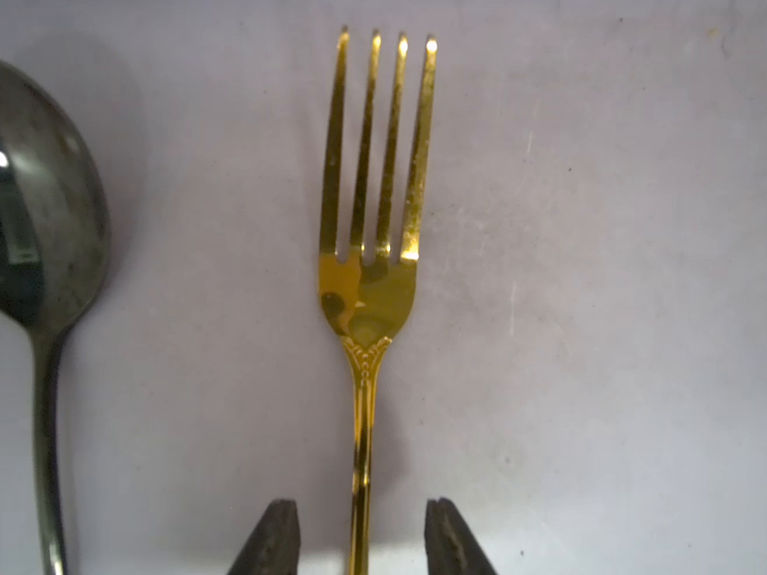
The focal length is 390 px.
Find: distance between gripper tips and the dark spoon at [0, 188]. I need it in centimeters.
The Euclidean distance from the gripper fingertips to the dark spoon at [0, 188] is 10.3 cm.
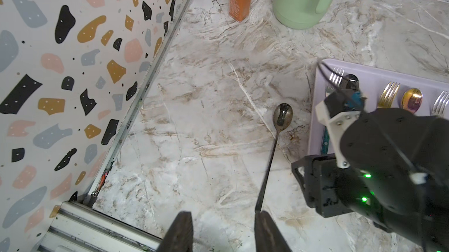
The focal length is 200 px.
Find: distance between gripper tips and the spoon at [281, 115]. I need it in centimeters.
The Euclidean distance from the gripper fingertips to the spoon at [281, 115] is 32.3 cm.
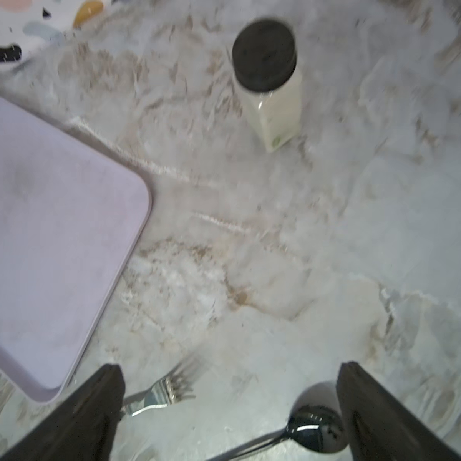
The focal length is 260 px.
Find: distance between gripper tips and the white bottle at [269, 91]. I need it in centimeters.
The Euclidean distance from the gripper fingertips to the white bottle at [269, 91] is 16.5 cm.
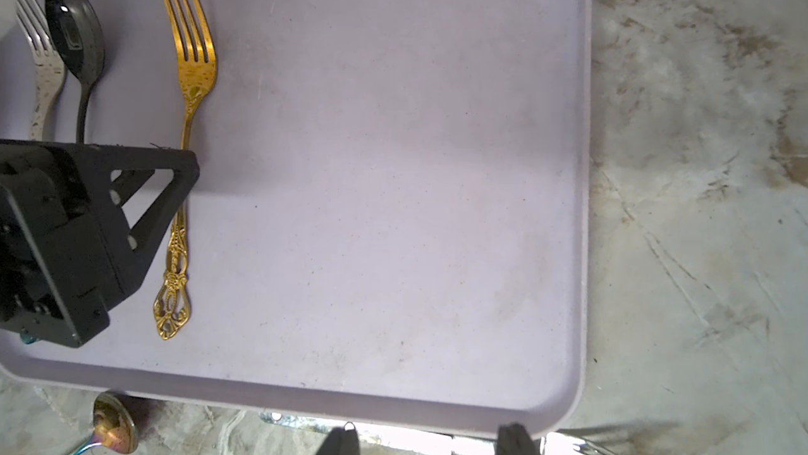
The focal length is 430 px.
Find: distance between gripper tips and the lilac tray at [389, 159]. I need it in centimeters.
The Euclidean distance from the gripper fingertips to the lilac tray at [389, 159] is 16.3 cm.
